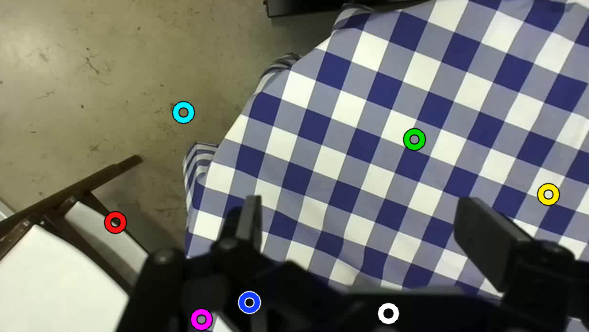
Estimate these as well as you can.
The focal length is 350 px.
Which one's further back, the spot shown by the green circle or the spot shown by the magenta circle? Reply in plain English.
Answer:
The spot shown by the magenta circle, it's more distant.
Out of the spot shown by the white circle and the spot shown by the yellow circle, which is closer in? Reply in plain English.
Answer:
The spot shown by the white circle is the nearer one.
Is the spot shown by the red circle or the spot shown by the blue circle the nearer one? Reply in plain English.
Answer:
It's the spot shown by the blue circle.
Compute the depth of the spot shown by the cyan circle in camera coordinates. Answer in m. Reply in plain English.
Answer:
Maybe 1.439 m.
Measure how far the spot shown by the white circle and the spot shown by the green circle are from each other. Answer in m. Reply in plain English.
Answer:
0.491 m
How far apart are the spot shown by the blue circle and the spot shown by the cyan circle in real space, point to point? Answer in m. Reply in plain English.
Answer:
That's roughly 1.434 m.
